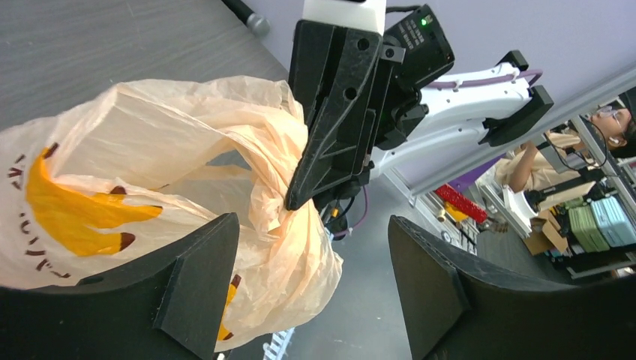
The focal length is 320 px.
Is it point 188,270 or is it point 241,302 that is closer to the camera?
point 188,270

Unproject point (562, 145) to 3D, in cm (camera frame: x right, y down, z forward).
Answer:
(63.1, -9.0, 82.6)

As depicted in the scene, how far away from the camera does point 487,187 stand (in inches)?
47.66

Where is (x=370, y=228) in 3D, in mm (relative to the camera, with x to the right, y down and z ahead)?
(110, 100, 683)

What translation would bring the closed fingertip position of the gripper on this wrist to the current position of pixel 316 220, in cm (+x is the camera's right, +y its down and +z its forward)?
(0.2, 0.8, 6.1)

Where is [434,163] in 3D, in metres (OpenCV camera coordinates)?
(0.296, -0.045, 0.822)

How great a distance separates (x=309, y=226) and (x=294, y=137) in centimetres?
5.7

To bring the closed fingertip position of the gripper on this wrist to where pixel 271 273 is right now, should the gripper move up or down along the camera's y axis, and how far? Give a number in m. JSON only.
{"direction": "down", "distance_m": 0.033}

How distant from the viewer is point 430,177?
2.775 ft

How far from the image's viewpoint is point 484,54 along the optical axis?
24.68 inches

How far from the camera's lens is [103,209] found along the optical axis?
0.135 m

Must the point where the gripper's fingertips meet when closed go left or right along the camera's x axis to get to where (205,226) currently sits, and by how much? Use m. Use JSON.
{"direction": "left", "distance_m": 0.039}

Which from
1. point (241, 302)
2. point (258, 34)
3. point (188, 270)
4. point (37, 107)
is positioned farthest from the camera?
point (258, 34)

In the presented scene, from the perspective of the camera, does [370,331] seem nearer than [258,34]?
Yes

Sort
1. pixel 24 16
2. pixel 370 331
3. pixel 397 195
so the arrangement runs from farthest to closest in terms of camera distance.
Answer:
pixel 397 195
pixel 370 331
pixel 24 16

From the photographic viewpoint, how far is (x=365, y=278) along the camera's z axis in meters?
0.601

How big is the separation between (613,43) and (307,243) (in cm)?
68.2

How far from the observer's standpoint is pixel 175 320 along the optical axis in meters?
0.084

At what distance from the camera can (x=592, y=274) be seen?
4085mm

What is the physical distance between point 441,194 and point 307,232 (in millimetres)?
832

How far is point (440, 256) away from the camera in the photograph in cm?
9.2

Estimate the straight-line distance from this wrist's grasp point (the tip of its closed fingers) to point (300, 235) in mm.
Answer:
45

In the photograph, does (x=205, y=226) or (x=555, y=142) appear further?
(x=555, y=142)

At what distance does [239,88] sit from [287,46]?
2.091 feet

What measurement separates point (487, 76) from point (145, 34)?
0.529 m

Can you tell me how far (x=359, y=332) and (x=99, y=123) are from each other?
0.509m

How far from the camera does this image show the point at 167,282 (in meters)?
0.081
